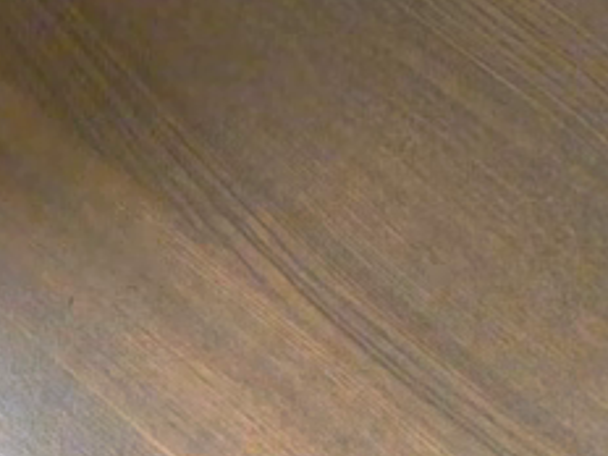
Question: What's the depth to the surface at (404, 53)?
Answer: Maybe 47.6 cm.

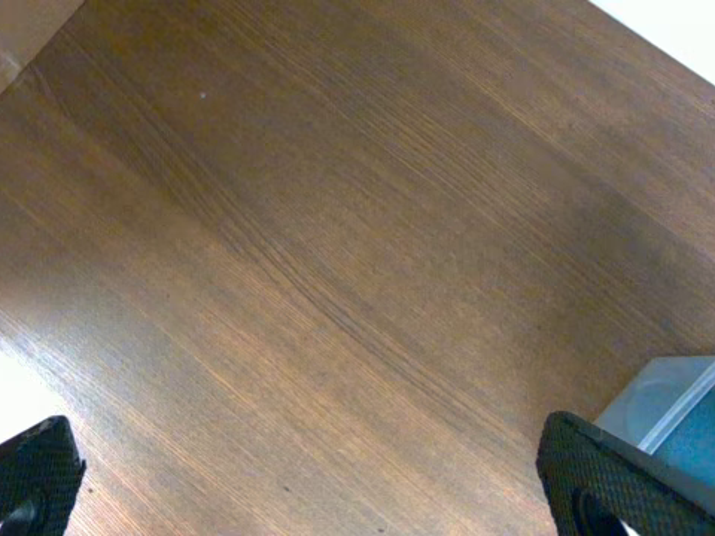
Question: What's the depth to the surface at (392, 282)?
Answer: Maybe 46.1 cm.

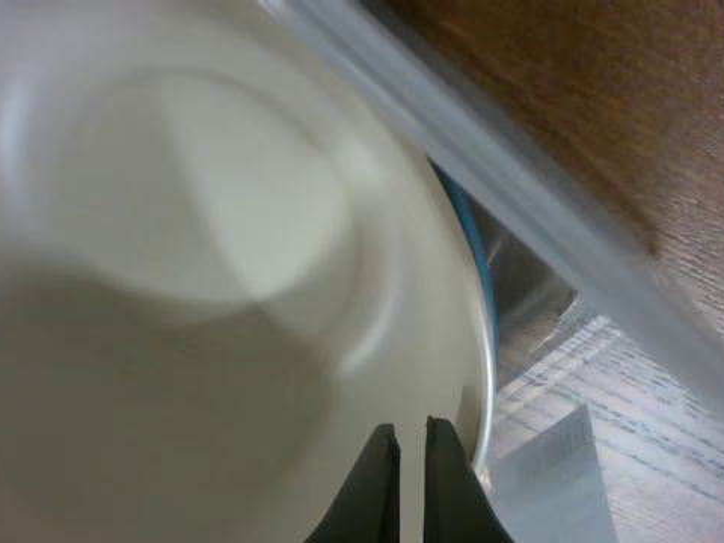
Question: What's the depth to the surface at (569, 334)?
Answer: Maybe 15.7 cm.

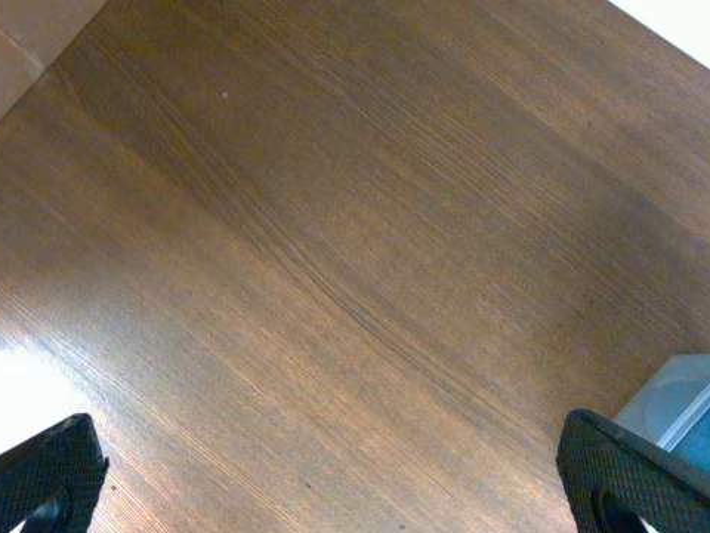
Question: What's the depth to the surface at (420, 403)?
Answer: Maybe 44.3 cm.

